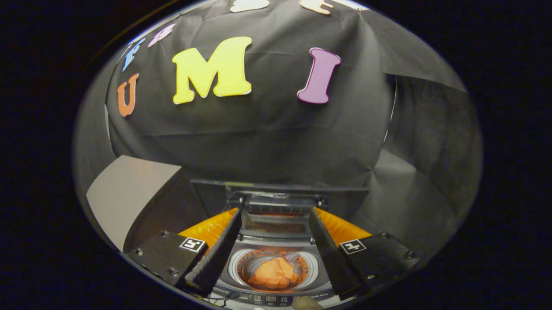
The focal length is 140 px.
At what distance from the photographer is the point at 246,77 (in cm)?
42.7

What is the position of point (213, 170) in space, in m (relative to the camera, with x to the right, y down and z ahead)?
(-0.358, 0.087, 0.688)

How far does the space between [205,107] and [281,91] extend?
0.322 metres

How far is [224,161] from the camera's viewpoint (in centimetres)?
66.1

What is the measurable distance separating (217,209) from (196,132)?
0.450 metres

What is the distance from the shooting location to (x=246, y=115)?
53.3 cm

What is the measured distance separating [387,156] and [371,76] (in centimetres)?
40.3

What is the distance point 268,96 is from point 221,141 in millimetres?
307

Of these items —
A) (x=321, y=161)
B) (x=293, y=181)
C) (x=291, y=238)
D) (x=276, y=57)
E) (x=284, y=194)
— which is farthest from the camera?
(x=293, y=181)

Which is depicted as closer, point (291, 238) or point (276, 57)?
point (291, 238)

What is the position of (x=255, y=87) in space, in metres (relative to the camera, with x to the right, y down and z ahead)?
(-0.095, -0.303, 0.462)

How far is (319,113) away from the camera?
0.563 metres

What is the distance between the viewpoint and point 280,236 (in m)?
0.310

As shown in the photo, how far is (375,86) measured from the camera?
0.392 metres

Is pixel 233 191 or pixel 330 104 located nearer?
pixel 233 191

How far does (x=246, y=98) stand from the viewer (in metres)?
0.488

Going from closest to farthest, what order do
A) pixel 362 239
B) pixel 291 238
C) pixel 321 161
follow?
pixel 362 239 < pixel 291 238 < pixel 321 161

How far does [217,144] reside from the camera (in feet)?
1.963

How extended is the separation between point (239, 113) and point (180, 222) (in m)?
0.491

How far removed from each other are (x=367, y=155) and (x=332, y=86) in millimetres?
378

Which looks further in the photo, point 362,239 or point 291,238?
point 291,238

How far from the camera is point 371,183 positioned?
1.781 feet

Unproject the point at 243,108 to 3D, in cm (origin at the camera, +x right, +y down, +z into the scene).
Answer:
(-14.6, -22.3, 51.2)
